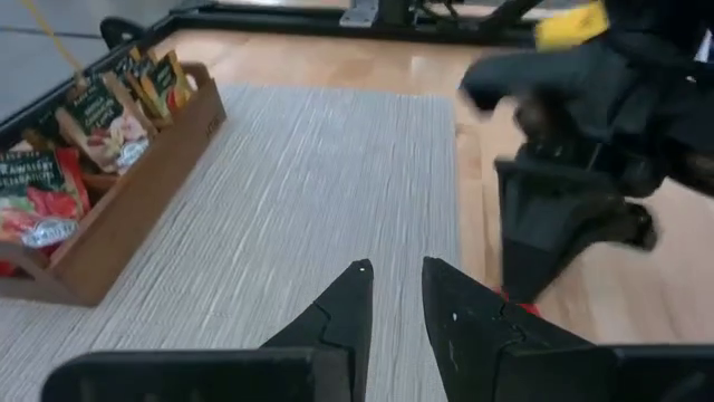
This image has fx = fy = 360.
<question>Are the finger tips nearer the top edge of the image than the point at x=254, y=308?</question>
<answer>yes</answer>
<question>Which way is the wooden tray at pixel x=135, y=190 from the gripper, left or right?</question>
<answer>left</answer>
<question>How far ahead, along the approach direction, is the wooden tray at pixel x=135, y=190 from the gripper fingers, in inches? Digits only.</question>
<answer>6.6</answer>
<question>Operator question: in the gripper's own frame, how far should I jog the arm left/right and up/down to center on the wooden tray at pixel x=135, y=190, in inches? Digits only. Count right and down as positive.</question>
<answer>[-7.3, 1.1]</answer>
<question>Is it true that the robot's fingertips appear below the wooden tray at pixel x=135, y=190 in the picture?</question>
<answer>yes</answer>
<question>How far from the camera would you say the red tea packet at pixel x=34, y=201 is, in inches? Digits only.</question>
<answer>8.9</answer>
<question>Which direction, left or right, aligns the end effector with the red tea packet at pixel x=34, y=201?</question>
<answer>left</answer>
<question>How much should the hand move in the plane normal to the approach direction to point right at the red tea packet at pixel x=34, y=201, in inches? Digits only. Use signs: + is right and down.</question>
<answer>[-8.6, 0.8]</answer>
